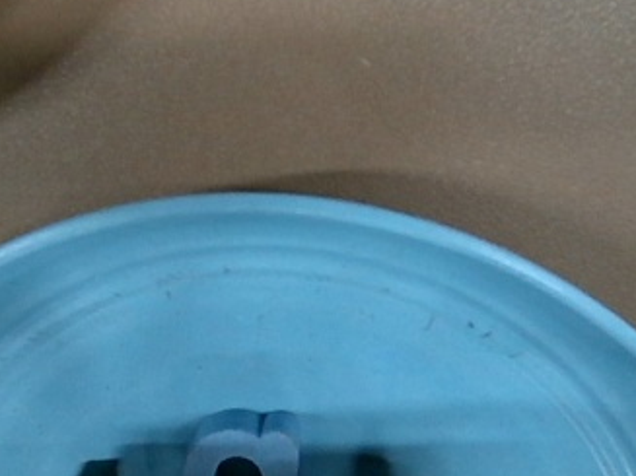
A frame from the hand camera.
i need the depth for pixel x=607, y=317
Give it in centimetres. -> 12.2 centimetres
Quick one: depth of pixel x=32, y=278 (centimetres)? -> 13.5 centimetres
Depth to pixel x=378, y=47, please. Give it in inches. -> 5.5 inches
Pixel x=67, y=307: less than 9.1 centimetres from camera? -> No
